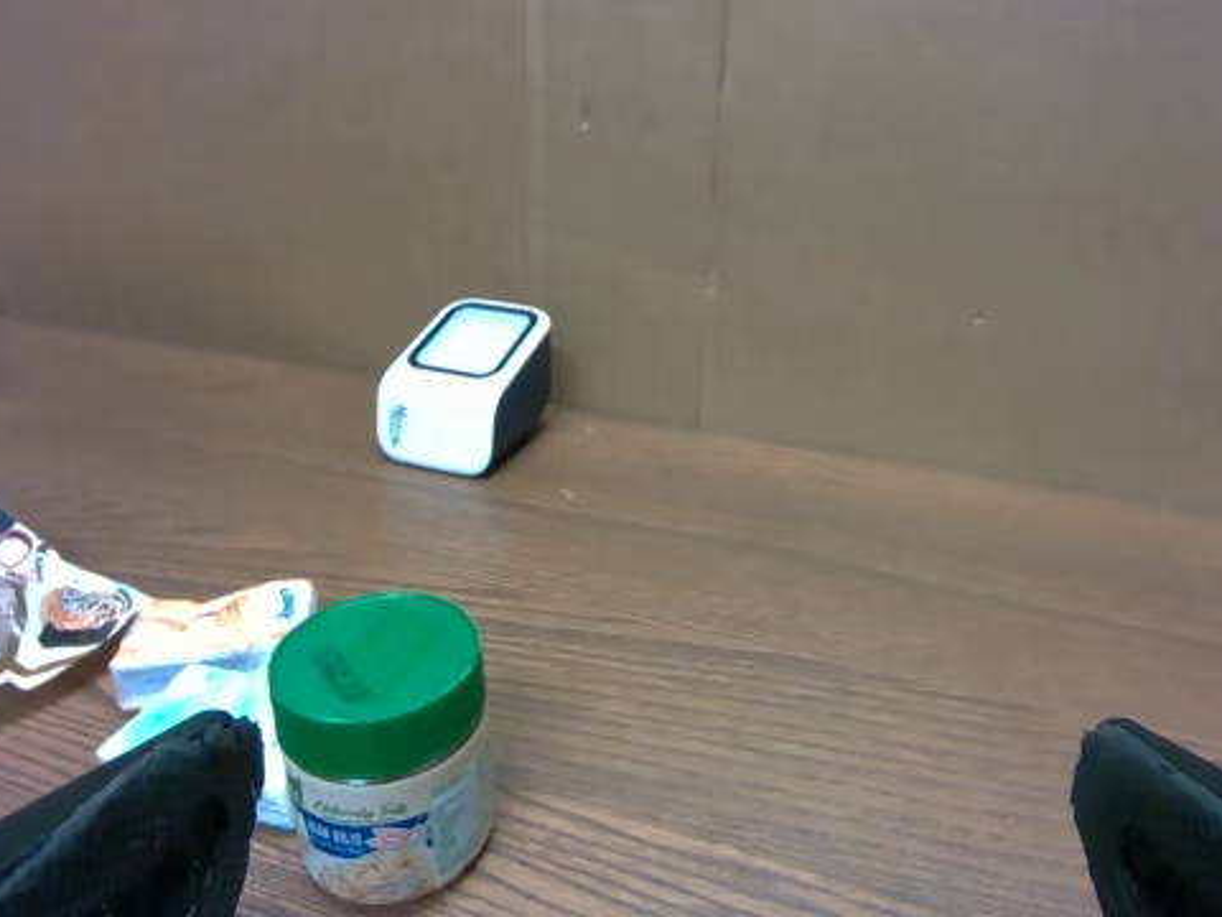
the scanner @ (464,385)_width (millimetres): 114
the scanner @ (464,385) distance from viewpoint (millimetres): 546
